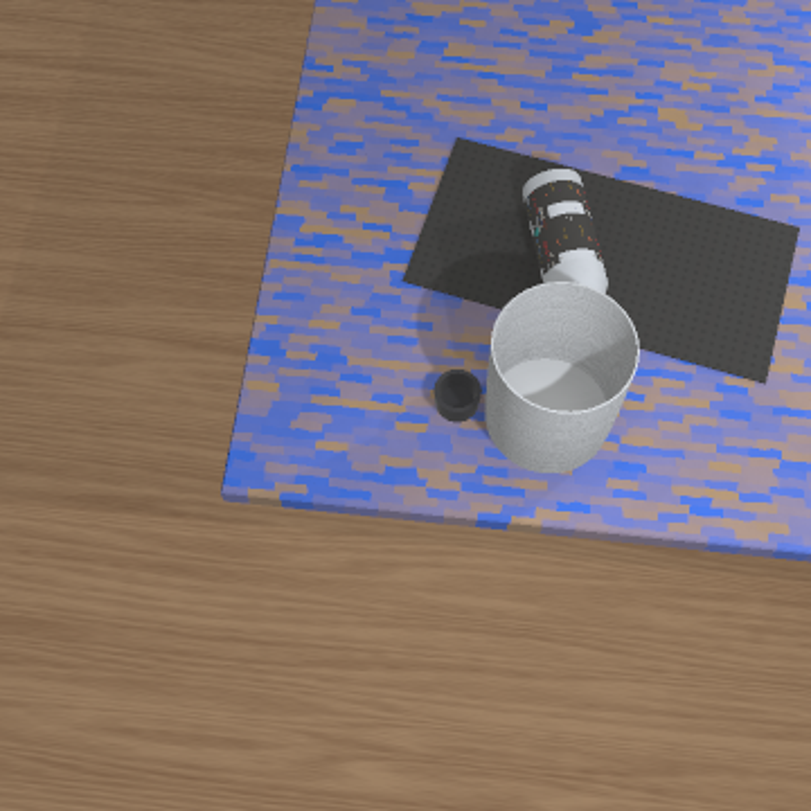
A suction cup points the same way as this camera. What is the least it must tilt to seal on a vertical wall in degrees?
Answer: 66°
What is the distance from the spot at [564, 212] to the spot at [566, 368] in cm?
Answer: 16.3 cm
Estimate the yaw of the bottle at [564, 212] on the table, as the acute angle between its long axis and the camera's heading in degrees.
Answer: 7°
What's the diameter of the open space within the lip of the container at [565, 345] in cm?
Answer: 13.0 cm
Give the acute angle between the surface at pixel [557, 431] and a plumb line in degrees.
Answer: 0°
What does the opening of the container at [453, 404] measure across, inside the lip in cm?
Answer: 3.9 cm
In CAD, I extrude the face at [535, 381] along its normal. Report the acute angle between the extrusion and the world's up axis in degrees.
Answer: 0°
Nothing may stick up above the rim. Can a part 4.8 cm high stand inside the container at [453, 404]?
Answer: nope
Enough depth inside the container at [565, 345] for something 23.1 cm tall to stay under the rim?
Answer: nope
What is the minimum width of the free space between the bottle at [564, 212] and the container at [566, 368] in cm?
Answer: 1.0 cm
